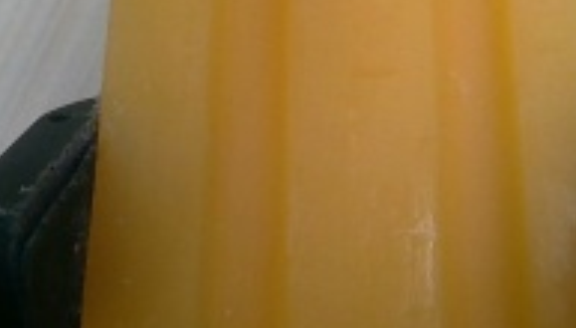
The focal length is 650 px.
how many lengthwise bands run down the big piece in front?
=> There are two bands.
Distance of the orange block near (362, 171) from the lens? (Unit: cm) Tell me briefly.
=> 7.9 centimeters from the camera.
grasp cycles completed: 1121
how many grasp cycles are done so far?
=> 1121 cycles
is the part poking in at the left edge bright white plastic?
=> no, it's dark, nearly black
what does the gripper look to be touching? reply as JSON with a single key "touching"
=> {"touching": "yellow-orange piece"}
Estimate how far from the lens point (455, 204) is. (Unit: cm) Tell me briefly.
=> About 7.9 centimeters.
